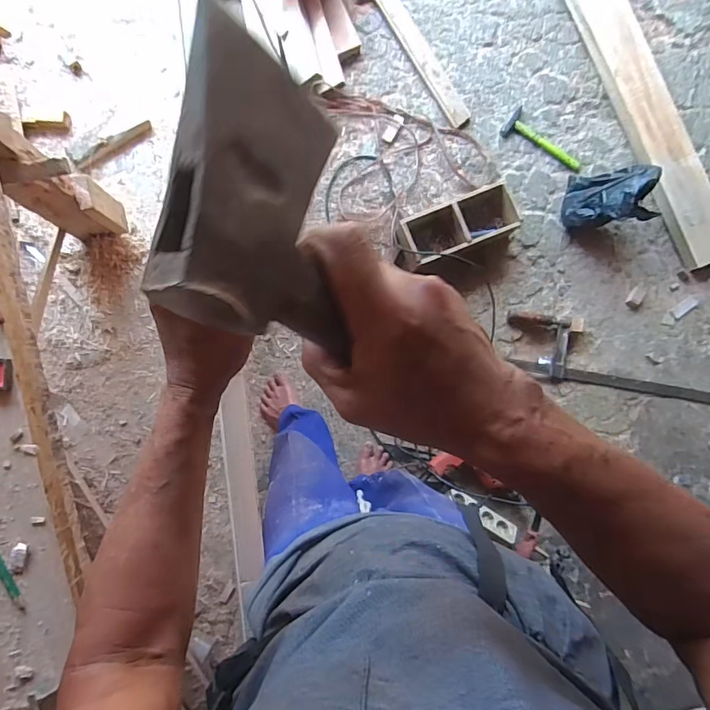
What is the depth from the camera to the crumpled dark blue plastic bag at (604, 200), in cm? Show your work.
Opposite edges: (561, 203), (656, 186)
True size across the view ≈ 24.7 cm
Size in pixels = √((656 - 561)² + (203 - 186)²) = 97 px
Focal length ≈ 470 px
Depth = focal length · true size / size in pixels = 470 · 24.7 / 97 = 119.7 cm
